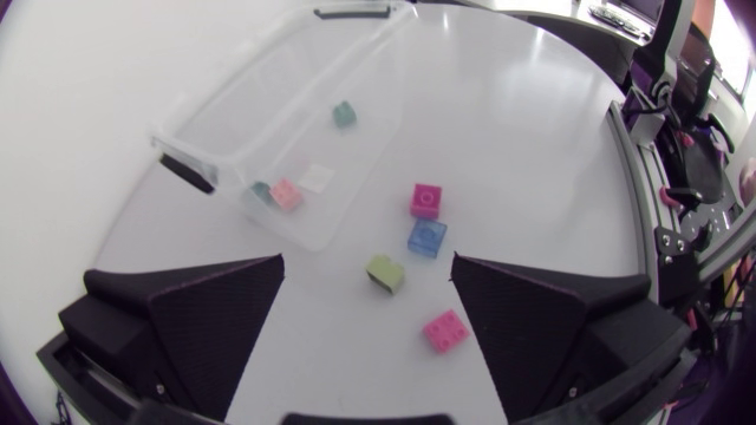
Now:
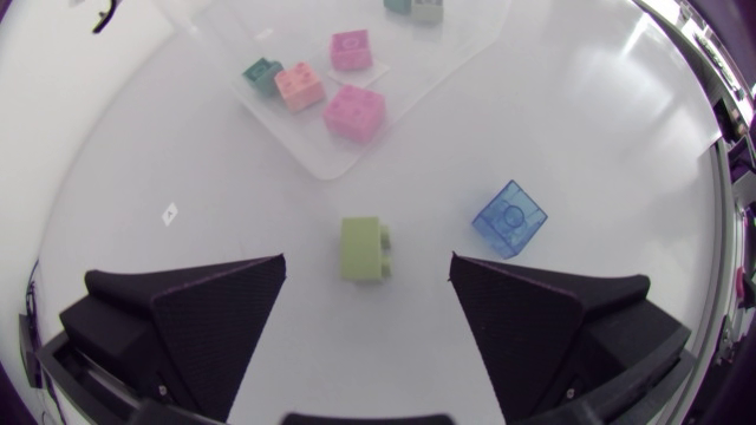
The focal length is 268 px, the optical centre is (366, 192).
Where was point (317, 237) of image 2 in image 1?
[324, 281]
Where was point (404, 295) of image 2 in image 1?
[383, 297]
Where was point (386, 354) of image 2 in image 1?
[385, 333]
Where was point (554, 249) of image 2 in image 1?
[466, 245]
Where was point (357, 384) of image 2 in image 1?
[374, 357]
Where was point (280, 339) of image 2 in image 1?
[320, 347]
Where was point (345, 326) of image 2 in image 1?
[356, 324]
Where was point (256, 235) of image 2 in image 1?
[287, 291]
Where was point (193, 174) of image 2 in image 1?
hidden
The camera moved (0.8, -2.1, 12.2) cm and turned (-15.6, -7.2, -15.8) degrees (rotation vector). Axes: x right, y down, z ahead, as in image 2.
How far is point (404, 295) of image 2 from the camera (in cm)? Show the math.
Same point in image 1: (383, 297)
Lens distortion: small
Without the rotation = (383, 297) rotated by (15.6, 7.2, 15.8) degrees = (397, 226)
Disparity in y = 226 - 295 = -69 px
Pixels from centre = 226 - 192 = 34 px
Depth = (focal length * move down - pixels from centre * move ahead) / disparity = (268 * (-2.1) - 34 * 12.2) / (-69) = (-562.8 - 414.8) / (-69) = -977.6 / (-69) = 14.2 cm
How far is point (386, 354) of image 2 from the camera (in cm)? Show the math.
Same point in image 1: (385, 333)
Lens distortion: too large to triangulate
Depth by eye ~ 13.1 cm
